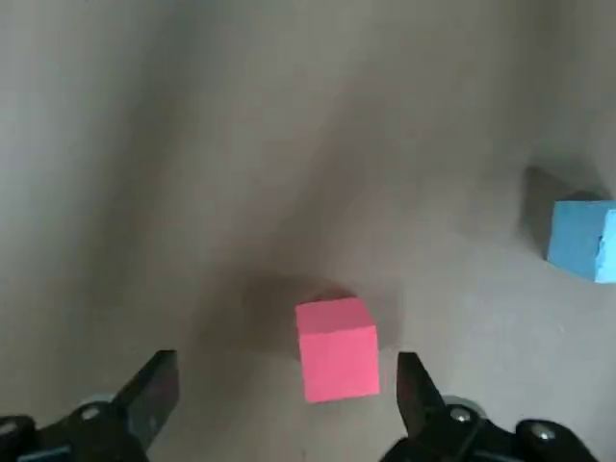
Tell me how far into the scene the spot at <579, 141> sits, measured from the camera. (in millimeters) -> Approx. 335 millimeters.
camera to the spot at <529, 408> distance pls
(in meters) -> Approx. 0.390 meters.
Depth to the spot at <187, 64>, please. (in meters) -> Approx. 0.290 meters.
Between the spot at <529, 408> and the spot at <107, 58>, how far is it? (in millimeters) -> Approx. 512 millimeters.
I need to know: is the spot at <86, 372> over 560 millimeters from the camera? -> No.
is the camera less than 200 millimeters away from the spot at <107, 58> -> No.
